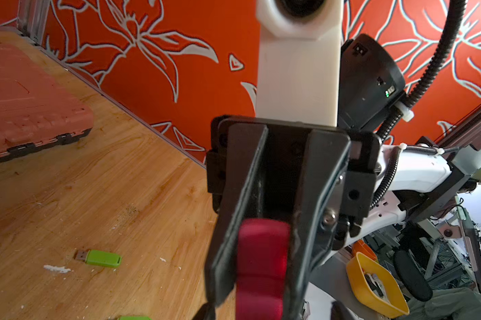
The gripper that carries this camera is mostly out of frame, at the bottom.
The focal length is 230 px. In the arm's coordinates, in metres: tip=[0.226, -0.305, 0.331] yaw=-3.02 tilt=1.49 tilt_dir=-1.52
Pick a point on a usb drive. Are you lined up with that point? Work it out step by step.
Usb drive: pixel (95, 257)
Where the gripper would land, going straight down: (273, 313)
Gap right in the picture: about -0.106 m
Gap up in the picture: about 0.178 m
Picture right, in the arm's axes = (cos(yaw), sin(yaw)) = (cos(-3.02), sin(-3.02)) = (-0.993, -0.121)
Picture up, in the arm's axes = (-sin(yaw), cos(yaw)) = (0.121, -0.993)
Move = gap right * picture right + gap up * picture up = -0.106 * (-0.993, -0.121) + 0.178 * (0.121, -0.993) = (0.127, -0.164) m
Goal = tip + move = (0.226, -0.305) + (0.127, -0.164) = (0.353, -0.469) m
Distance to move = sqrt(0.127^2 + (-0.164)^2) = 0.207 m
Lined up (within 0.02 m)? 0.207 >= 0.02, so no
